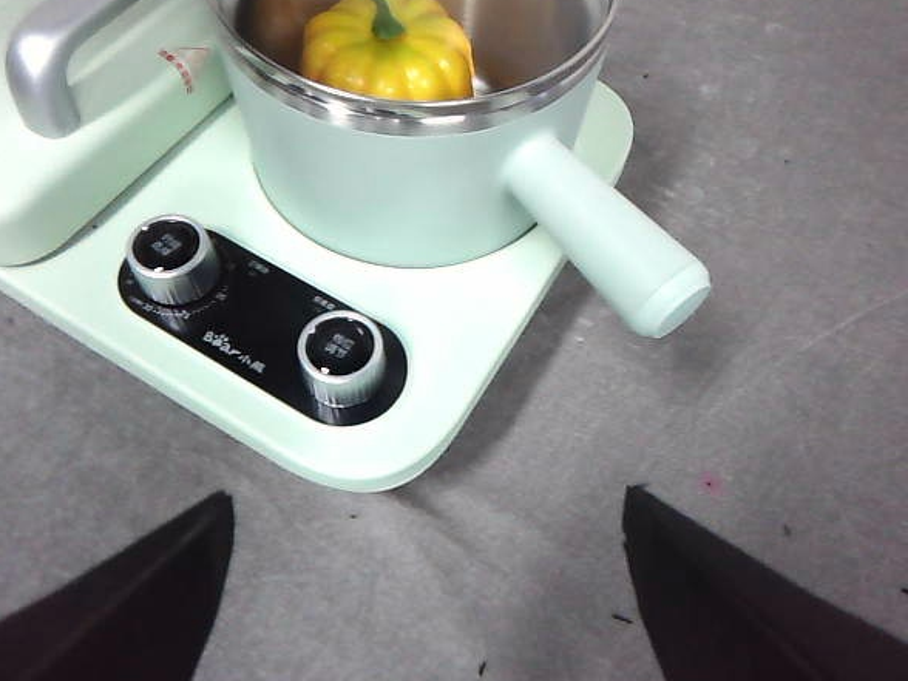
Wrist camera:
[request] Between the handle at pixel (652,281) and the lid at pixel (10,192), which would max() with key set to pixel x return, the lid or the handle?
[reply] the handle
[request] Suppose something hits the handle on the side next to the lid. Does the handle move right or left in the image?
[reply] right
